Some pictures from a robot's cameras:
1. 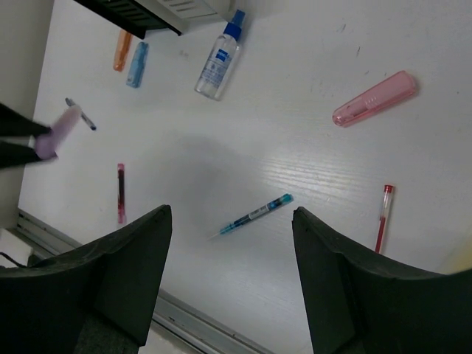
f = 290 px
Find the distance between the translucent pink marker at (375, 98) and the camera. The camera is 30.3 centimetres from the translucent pink marker at (375, 98).
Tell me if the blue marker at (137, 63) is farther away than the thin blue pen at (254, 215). yes
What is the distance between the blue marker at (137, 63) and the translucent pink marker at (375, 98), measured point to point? 42.2 centimetres
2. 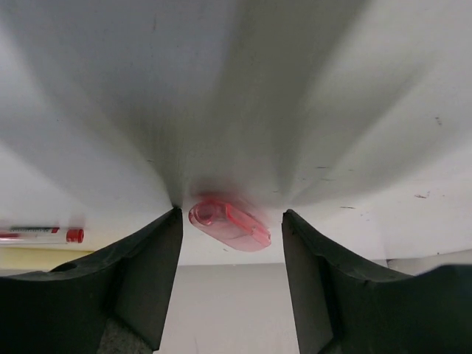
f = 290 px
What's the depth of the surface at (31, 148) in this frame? It's about 8.1 centimetres away.
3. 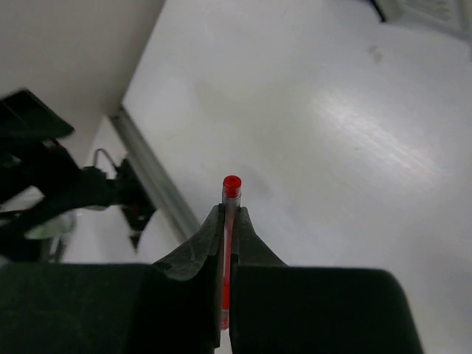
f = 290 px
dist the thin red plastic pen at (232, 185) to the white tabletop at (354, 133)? About 28.2 centimetres apart.
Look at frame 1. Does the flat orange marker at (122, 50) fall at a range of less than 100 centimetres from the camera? yes
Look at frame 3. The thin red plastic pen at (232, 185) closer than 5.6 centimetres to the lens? no
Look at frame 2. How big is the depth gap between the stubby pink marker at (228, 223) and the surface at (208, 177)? Roughly 3.1 centimetres farther from the camera.
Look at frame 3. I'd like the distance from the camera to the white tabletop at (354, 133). I'd say 36.7 centimetres.
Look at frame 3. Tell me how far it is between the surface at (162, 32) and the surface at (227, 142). roughly 37.1 centimetres
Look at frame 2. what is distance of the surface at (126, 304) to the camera The surface at (126, 304) sits about 7.8 centimetres away.
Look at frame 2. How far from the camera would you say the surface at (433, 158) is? Its depth is about 10.2 centimetres.
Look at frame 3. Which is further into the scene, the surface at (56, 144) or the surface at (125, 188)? I think the surface at (125, 188).
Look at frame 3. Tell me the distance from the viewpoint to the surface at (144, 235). I'd say 66.4 centimetres.
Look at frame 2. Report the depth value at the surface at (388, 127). I'd estimate 8.0 centimetres.
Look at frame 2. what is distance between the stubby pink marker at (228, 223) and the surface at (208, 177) 3.9 centimetres
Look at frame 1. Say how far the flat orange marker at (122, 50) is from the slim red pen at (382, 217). Close to 54.9 centimetres.
